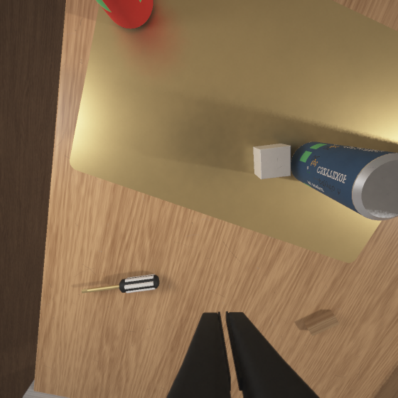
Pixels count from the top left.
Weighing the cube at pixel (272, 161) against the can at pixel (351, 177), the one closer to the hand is the can.
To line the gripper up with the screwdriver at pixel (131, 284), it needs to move 10.7 centimetres to the left.
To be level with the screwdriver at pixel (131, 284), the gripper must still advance 22.9 centimetres.
